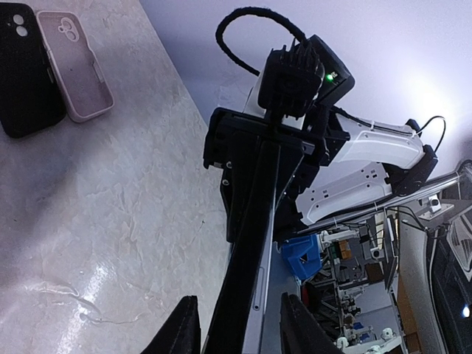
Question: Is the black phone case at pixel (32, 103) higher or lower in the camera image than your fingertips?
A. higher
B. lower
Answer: A. higher

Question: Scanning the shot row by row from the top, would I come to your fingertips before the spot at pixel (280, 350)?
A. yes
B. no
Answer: A. yes

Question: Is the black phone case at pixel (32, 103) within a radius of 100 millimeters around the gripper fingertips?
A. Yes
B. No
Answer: B. No

